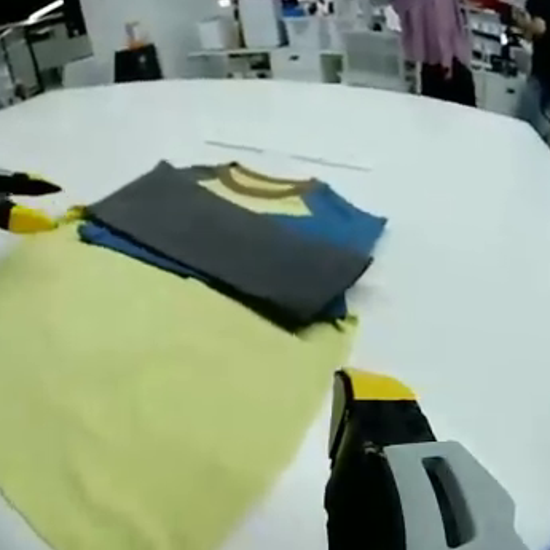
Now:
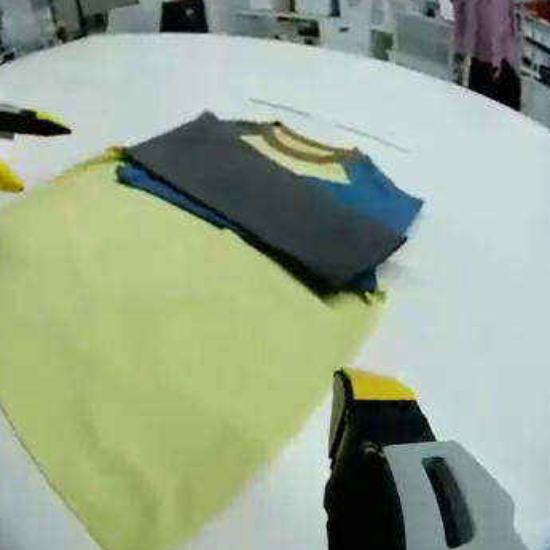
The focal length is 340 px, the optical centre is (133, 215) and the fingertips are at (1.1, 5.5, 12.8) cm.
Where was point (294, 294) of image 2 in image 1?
[263, 332]
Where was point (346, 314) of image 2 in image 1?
[319, 345]
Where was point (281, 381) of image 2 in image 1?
[261, 418]
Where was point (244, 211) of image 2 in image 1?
[206, 257]
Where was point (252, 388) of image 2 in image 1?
[234, 428]
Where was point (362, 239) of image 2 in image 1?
[327, 268]
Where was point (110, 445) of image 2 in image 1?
[100, 498]
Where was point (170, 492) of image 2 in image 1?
[165, 538]
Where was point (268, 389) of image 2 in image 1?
[250, 427]
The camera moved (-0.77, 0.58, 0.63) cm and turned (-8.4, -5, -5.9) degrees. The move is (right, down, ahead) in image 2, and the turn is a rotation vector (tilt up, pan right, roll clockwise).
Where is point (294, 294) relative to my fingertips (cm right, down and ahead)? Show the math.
Same point in image 1: (263, 332)
Lens distortion: too large to triangulate
Estimated depth ~ 21.4 cm
Right of the camera ~ 11.2 cm
Down from the camera ~ 5.5 cm
From the fingertips = (right, down, depth) - fingertips = (11.2, 5.5, 21.4) - (1.1, 5.5, 12.8) = (10.1, 0.0, 8.6) cm
Between the fingers? no
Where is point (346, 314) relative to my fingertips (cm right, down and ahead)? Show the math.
Same point in image 1: (319, 345)
Lens distortion: too large to triangulate
Estimated depth ~ 18.8 cm
Right of the camera ~ 14.3 cm
Down from the camera ~ 6.7 cm
From the fingertips = (right, down, depth) - fingertips = (14.3, 6.7, 18.8) - (1.1, 5.5, 12.8) = (13.2, 1.2, 6.0) cm
Between the fingers? no
